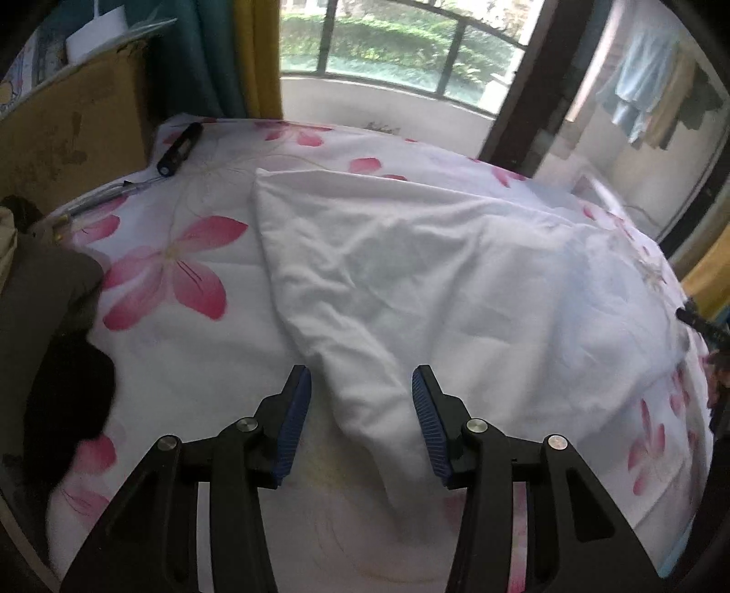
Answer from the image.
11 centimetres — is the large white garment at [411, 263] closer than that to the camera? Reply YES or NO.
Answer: NO.
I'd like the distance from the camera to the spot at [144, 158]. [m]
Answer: That's 0.180 metres.
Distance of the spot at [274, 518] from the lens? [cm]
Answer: Around 8.7 centimetres.
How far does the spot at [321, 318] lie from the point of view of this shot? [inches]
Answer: 5.4 inches from the camera.
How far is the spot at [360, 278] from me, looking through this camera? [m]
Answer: 0.157 metres, roughly.
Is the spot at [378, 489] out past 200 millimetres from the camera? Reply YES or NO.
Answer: NO.
